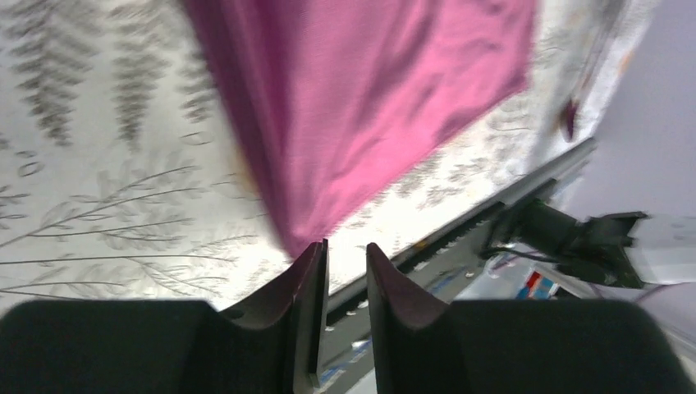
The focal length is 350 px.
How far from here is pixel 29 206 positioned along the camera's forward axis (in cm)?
10.0

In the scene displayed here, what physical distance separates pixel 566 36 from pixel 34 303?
405 mm

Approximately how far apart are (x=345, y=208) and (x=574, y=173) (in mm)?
626

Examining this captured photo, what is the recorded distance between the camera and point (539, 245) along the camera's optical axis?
1.508 ft

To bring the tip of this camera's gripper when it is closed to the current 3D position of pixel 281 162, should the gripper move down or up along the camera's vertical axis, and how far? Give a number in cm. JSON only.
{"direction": "up", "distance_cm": 3.5}

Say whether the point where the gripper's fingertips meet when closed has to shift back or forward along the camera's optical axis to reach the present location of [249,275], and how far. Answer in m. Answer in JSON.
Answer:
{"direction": "forward", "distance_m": 0.028}

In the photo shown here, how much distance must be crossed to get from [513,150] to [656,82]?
432 millimetres

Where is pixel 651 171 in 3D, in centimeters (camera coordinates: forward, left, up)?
(62.9, -54.3, 5.3)

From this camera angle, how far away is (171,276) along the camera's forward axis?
14.5 cm

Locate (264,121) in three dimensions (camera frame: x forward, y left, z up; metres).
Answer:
(0.137, 0.033, 0.031)

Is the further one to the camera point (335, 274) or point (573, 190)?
point (573, 190)

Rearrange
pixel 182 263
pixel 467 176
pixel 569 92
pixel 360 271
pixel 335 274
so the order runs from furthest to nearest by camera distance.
pixel 569 92, pixel 467 176, pixel 360 271, pixel 335 274, pixel 182 263

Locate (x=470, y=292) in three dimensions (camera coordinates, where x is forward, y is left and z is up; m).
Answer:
(0.503, -0.173, -0.131)

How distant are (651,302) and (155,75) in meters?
0.869

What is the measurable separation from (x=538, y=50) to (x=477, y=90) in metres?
0.099

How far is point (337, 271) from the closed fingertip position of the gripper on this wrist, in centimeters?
8.9

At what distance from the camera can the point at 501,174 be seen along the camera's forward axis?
373 mm

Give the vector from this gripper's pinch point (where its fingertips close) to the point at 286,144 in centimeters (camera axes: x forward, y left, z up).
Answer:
(0.0, 2.4, 4.2)

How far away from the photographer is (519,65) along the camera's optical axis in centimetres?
27.3

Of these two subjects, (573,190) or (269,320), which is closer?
(269,320)

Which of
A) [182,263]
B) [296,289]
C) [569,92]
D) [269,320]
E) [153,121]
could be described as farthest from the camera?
[569,92]

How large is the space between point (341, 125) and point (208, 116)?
6.3cm

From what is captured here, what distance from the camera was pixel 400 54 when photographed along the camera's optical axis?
0.175 m

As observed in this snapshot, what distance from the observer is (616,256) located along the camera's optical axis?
1.267 ft

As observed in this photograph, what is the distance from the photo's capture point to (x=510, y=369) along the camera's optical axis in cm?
3.1

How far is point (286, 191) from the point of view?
16.1 centimetres

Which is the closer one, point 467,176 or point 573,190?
point 467,176
